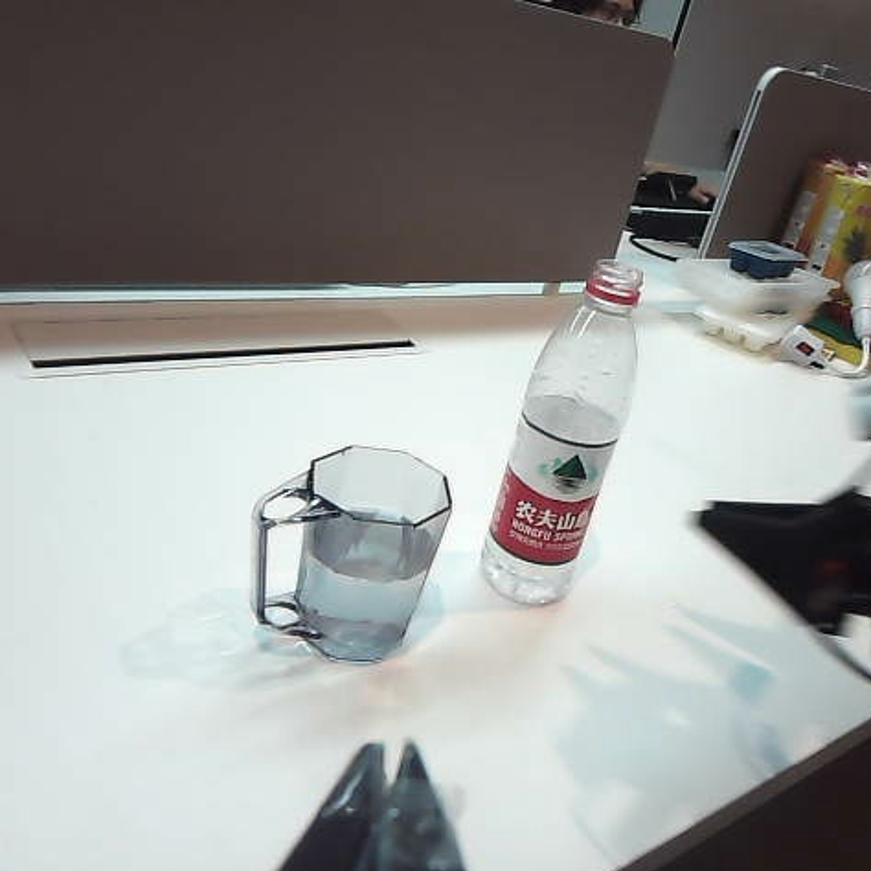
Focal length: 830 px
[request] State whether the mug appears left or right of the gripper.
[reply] Left.
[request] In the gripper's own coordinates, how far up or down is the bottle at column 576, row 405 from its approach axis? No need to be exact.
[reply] Down by 6 in.
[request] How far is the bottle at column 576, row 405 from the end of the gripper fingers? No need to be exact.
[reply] Approximately 16 in.
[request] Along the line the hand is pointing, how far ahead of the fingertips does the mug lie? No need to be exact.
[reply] Approximately 12 in.
